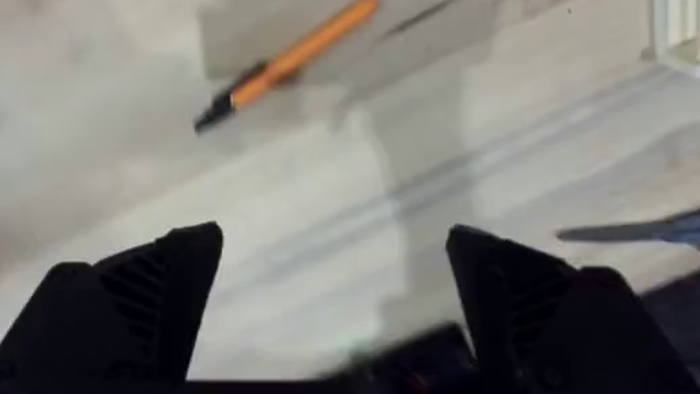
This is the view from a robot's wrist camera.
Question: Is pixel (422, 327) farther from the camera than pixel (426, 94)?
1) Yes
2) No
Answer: 1)

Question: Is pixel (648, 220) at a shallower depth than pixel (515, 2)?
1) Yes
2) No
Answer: 2)

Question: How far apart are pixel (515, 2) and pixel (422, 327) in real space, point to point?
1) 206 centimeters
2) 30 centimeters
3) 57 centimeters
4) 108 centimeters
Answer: 2)

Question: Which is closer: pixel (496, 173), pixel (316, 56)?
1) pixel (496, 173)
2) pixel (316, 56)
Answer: 2)

